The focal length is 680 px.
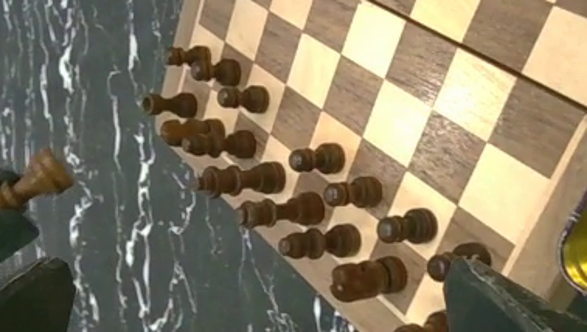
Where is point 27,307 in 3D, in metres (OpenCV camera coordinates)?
(-0.050, 0.027, 0.125)

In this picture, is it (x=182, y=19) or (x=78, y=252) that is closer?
(x=182, y=19)

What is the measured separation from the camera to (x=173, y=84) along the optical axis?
1.459ft

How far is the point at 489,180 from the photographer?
0.271 meters

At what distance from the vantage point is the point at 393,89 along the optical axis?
0.307 metres

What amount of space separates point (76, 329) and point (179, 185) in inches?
9.07

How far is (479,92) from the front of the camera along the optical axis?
0.274 metres

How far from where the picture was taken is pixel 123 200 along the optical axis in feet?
1.804

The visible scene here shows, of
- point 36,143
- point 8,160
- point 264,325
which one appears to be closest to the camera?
point 264,325

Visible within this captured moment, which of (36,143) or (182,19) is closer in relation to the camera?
(182,19)

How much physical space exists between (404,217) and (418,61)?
6.9cm

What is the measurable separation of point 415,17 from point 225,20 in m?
0.139

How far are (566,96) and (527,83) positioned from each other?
16 millimetres

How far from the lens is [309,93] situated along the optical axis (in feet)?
1.141

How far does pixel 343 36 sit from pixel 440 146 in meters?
0.078

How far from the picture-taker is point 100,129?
1.892 ft

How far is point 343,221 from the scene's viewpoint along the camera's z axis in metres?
0.333

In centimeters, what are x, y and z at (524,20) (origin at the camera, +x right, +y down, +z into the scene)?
(8.8, -5.5, 25.9)

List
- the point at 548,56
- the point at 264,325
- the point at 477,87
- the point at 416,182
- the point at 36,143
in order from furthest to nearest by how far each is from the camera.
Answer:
the point at 36,143 → the point at 264,325 → the point at 416,182 → the point at 477,87 → the point at 548,56

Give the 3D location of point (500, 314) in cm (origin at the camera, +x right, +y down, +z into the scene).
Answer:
(3.5, 2.5, 11.2)

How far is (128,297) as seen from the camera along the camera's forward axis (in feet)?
1.812

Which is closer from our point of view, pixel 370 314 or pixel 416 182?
pixel 416 182

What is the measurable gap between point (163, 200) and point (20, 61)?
0.308 metres
